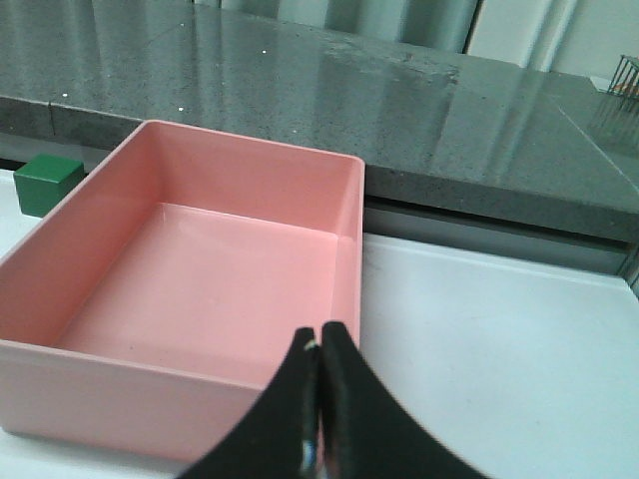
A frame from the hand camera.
Calculate the distance from the point at (281,332) to the point at (155,448). Use cm. Answer: 14.6 cm
Calculate the distance from the point at (347,455) to the point at (216,312). Use cm. Answer: 39.2 cm
Calculate the distance from the point at (565,434) to the point at (310,84). Use cm. Answer: 55.8 cm
Which one's further back, the point at (310,84) or the point at (281,332)? Answer: The point at (310,84)
how far away is the point at (155,448) from the camera in this shot
Use cm. Answer: 32.1 cm
What's the distance to the point at (565,434) from the camera position, in cm? Answer: 40.2 cm
Depth comparison between the point at (216,312) and the point at (74,370): which is farther? Answer: The point at (216,312)
camera to the point at (347,455) distance pls
Use cm. Answer: 6.6 cm
